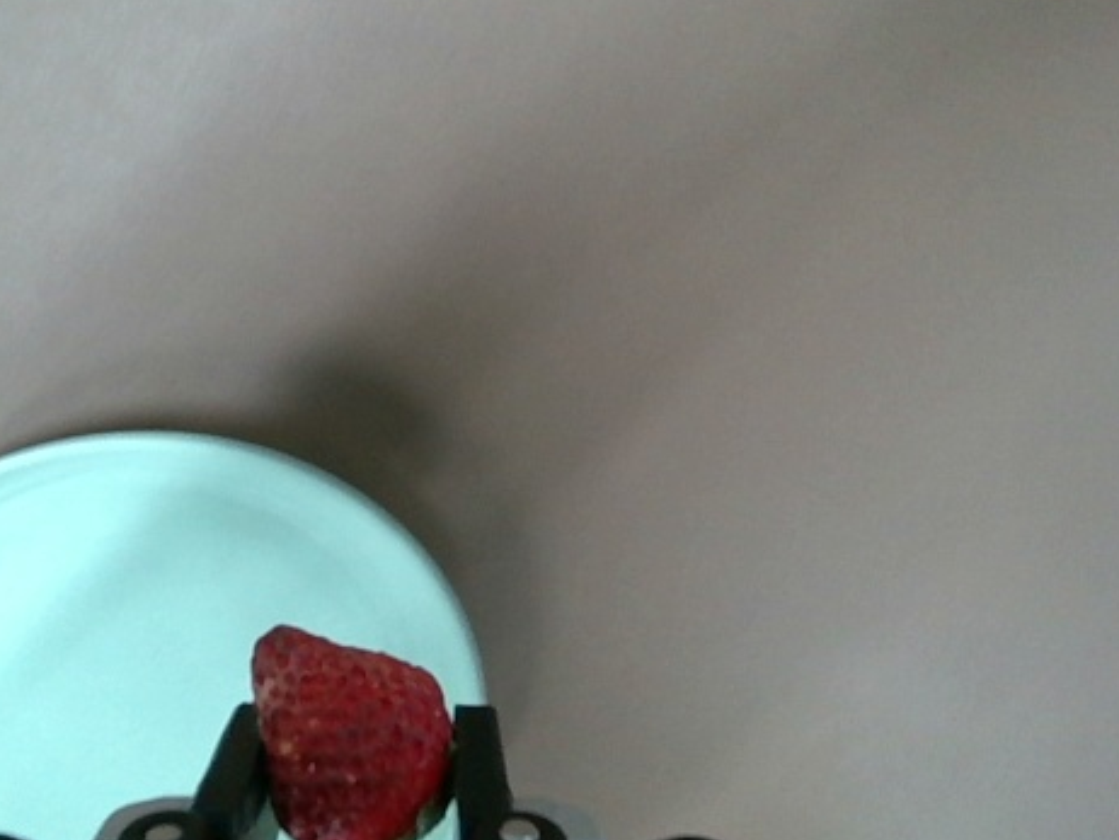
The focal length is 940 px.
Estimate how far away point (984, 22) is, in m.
0.282
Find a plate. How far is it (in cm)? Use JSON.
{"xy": [18, 662], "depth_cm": 27.6}
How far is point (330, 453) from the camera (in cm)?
28.2
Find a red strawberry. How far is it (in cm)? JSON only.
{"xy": [352, 720], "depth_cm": 14.1}
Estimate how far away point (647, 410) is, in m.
0.297
